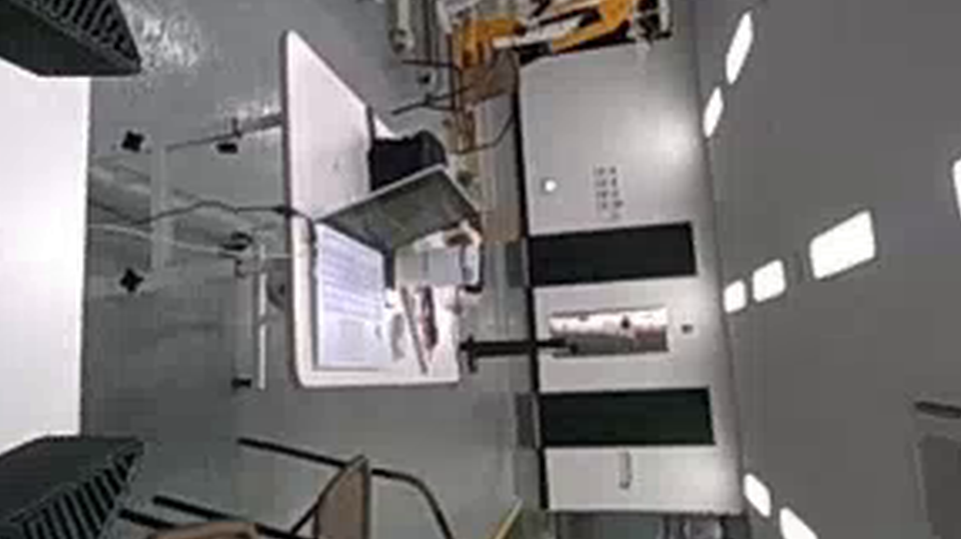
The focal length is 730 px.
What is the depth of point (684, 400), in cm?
860.4
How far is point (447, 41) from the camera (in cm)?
595.6
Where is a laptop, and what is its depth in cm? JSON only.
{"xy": [423, 205], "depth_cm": 131.3}
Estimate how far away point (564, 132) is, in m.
8.67
